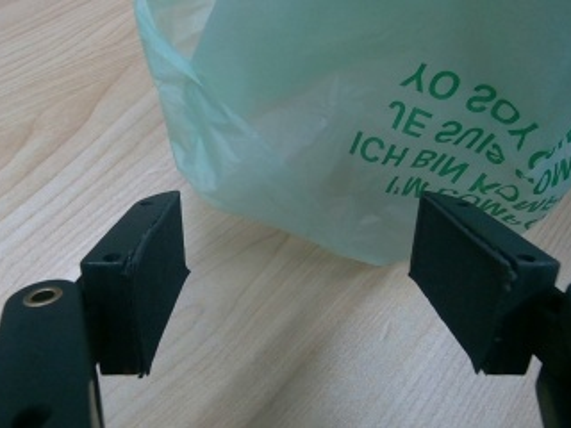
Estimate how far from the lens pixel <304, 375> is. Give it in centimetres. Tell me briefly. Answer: From the lens, pixel <304, 375> is about 14 centimetres away.
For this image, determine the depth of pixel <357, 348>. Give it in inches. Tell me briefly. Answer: The camera sees pixel <357, 348> at a depth of 6 inches.
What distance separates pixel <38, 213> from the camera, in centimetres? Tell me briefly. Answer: The distance between the lens and pixel <38, 213> is 16 centimetres.
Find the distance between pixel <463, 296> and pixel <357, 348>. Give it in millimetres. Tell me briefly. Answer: The Euclidean distance from pixel <463, 296> to pixel <357, 348> measures 68 millimetres.
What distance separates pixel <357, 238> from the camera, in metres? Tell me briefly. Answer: Pixel <357, 238> appears at a camera distance of 0.13 metres.
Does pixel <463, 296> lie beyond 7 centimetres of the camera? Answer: yep
